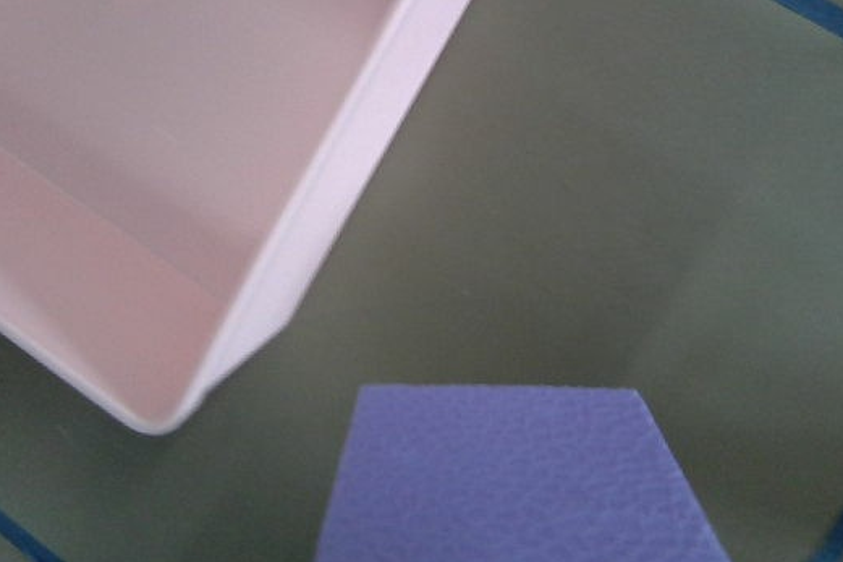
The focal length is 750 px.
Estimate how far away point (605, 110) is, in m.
0.31
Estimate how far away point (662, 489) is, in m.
0.09
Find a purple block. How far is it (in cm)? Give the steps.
Pixel: (458, 478)
Edge pixels: (338, 476), (683, 476)
Size in pixels = 683 - 338 = 345 px
True size ≈ 4.1 cm
Distance = focal length * true size / size in pixels = 750 * 4.1 / 345 = 8.9 cm
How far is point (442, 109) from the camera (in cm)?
32.4
